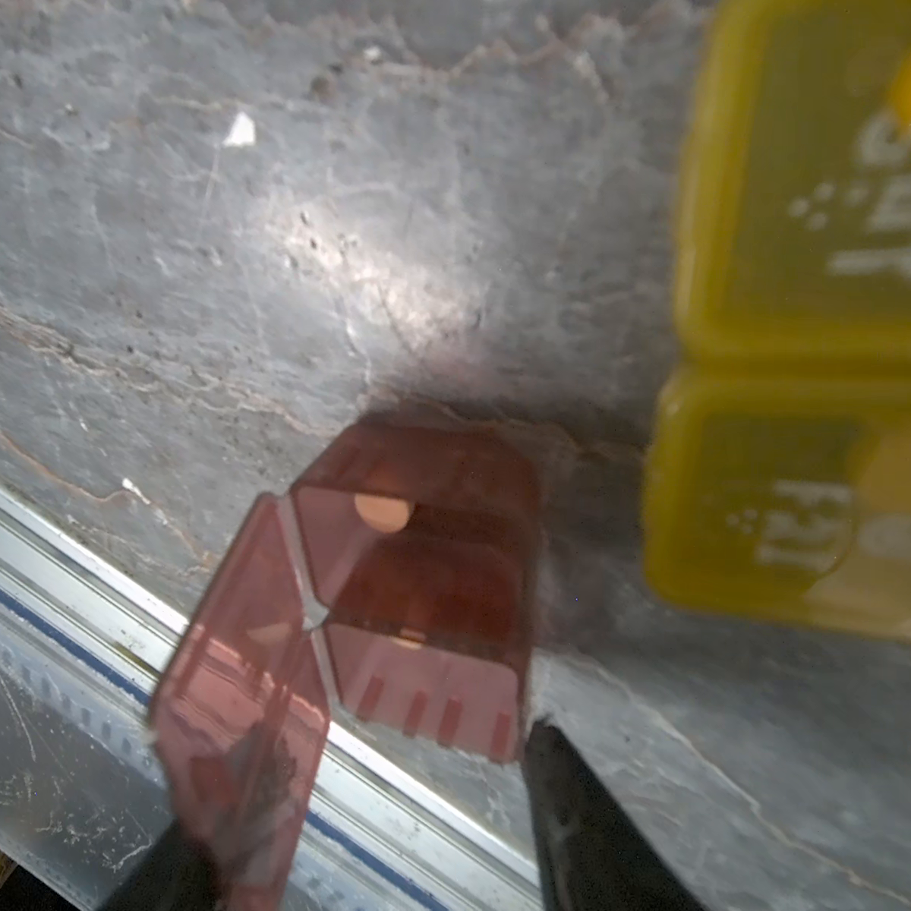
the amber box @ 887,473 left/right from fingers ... right by 4.5 centimeters
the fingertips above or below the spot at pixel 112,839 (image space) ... above
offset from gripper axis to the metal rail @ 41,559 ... left by 12.8 centimeters, down by 2.1 centimeters
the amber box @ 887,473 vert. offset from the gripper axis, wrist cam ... up by 6.5 centimeters
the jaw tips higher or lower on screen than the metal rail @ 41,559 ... lower
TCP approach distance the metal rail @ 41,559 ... 7.9 centimeters
